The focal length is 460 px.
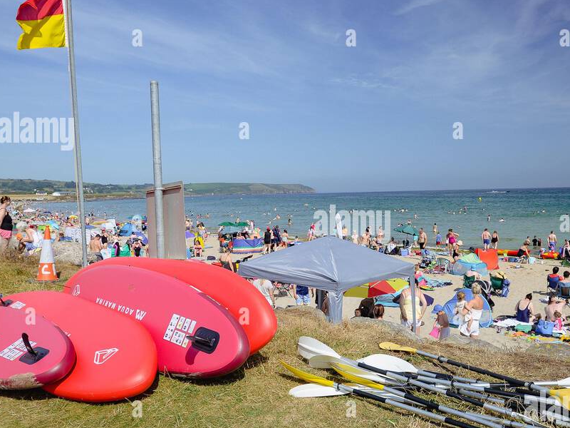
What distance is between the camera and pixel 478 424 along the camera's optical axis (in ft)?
13.3

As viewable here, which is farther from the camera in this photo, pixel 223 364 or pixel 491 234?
pixel 491 234

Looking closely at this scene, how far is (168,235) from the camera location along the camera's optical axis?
7695 millimetres

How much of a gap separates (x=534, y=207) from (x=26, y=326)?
79.3 metres

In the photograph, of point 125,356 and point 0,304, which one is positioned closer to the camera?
point 125,356

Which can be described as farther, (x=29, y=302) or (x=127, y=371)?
(x=29, y=302)

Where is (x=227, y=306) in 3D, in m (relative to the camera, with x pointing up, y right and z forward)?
(-1.15, -0.69, 5.80)

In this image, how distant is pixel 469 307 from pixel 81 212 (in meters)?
8.51

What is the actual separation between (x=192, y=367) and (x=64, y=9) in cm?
770

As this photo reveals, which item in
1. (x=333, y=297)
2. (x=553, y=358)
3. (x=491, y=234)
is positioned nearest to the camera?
(x=553, y=358)

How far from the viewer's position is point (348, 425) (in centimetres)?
433

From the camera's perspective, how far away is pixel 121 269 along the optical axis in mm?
6282

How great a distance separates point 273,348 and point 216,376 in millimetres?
1455

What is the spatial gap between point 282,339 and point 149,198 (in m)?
3.19

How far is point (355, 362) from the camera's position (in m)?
5.47

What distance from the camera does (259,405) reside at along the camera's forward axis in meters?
4.86

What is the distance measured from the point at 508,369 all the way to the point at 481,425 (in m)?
1.84

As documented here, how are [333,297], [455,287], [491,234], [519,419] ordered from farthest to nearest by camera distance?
[491,234], [455,287], [333,297], [519,419]

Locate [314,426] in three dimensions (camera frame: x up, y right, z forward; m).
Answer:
(-2.07, 0.29, 4.36)

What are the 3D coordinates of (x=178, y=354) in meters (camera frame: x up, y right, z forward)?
(-1.58, -1.17, 5.29)

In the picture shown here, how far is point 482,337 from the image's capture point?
1057 centimetres

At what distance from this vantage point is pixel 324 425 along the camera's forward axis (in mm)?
4360

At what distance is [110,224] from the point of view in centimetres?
3866
